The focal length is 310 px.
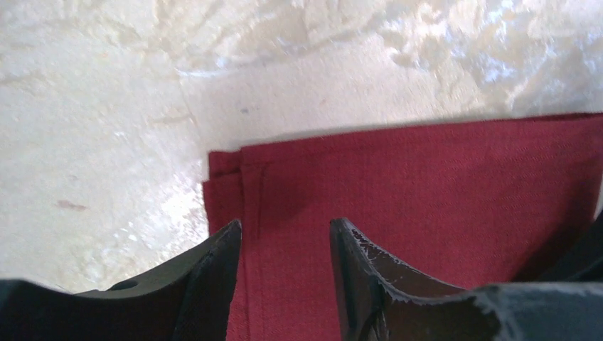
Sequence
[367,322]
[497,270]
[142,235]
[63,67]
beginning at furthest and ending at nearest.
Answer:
1. [497,270]
2. [142,235]
3. [63,67]
4. [367,322]

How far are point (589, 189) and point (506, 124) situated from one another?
3.10 inches

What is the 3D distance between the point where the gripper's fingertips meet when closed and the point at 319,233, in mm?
38

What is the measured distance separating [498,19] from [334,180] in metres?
0.136

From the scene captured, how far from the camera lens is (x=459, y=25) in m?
0.175

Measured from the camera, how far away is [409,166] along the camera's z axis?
18.3cm

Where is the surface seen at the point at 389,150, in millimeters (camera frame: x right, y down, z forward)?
(49, -13, 180)

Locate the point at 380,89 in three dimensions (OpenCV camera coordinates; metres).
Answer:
(0.043, -0.048, 0.175)

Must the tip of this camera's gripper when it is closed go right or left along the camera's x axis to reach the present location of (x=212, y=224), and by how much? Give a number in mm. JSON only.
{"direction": "left", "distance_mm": 45}

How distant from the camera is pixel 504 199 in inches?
7.80

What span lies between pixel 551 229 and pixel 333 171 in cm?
16.0

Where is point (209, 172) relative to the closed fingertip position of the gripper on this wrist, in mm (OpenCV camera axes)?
(-45, -25, 18)

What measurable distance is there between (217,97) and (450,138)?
13.7 cm

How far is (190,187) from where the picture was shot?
168 mm

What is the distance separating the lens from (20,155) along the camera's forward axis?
0.150 metres

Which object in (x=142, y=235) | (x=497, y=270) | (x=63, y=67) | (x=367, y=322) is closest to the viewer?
(x=367, y=322)

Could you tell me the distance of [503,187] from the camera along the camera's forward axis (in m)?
0.196

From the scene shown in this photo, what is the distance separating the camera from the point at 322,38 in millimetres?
164

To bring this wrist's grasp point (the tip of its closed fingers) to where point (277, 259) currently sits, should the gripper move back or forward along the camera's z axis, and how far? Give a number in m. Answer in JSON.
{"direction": "forward", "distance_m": 0.031}

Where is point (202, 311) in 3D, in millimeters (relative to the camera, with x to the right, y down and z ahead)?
(-29, 38, 85)

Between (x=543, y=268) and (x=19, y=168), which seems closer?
(x=19, y=168)

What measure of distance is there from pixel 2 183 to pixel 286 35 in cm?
16.2

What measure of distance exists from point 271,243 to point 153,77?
10.8cm

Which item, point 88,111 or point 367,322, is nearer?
point 367,322

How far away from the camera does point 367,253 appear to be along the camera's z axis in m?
0.099

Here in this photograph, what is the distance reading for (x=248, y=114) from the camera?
165mm

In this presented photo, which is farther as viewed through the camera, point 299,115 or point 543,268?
point 543,268
